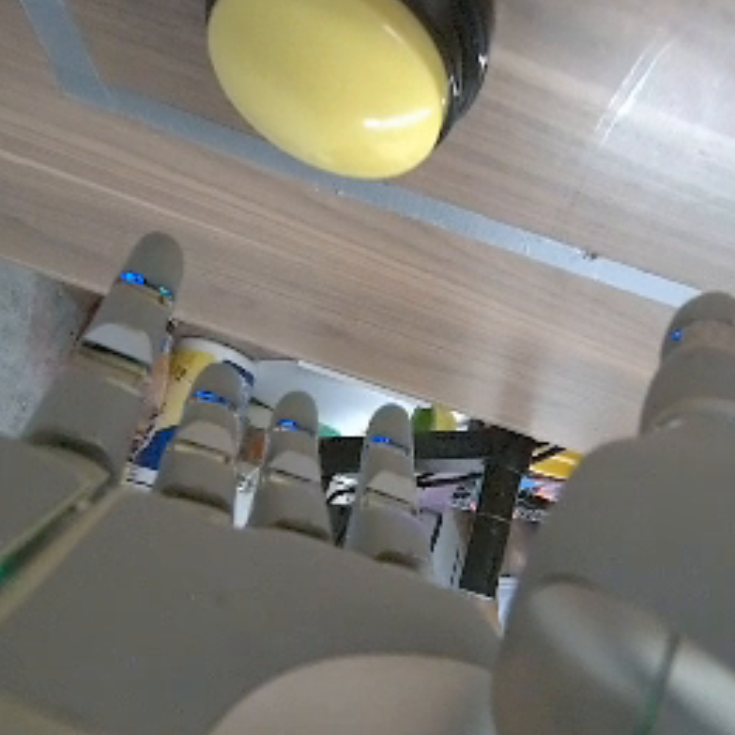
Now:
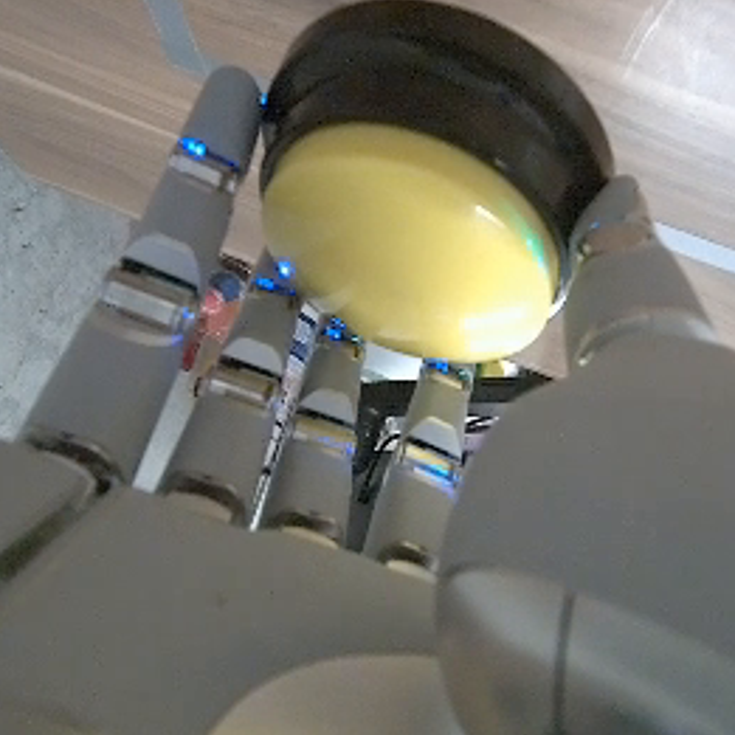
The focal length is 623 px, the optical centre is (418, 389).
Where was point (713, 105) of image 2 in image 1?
[729, 141]
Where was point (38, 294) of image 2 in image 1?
out of view
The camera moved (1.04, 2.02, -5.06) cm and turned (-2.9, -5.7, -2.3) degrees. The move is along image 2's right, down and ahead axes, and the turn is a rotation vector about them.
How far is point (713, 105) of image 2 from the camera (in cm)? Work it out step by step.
Same point in image 1: (729, 141)
Lens distortion: small, but non-square pixels can throw off triangulation
Depth ≈ 23.5 cm
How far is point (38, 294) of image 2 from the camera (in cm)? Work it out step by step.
Same point in image 1: out of view, so can't triangulate
Depth ≈ 65.3 cm
